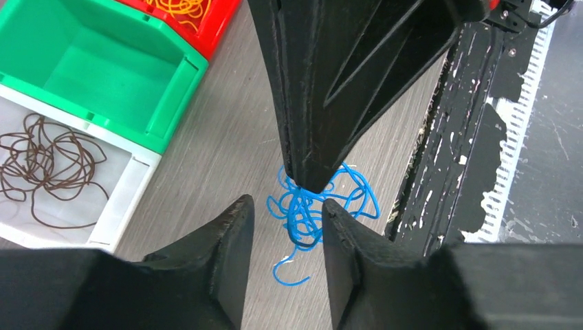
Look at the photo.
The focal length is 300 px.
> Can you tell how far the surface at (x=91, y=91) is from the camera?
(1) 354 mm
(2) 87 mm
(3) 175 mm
(1)
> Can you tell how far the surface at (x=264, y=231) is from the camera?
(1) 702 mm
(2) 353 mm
(2)
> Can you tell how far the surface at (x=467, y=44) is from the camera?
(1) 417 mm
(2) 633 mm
(1)
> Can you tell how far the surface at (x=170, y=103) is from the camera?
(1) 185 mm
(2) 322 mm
(2)
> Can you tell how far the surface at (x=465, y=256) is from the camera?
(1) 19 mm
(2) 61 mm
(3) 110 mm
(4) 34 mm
(4)
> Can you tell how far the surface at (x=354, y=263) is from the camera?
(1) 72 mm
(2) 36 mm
(1)
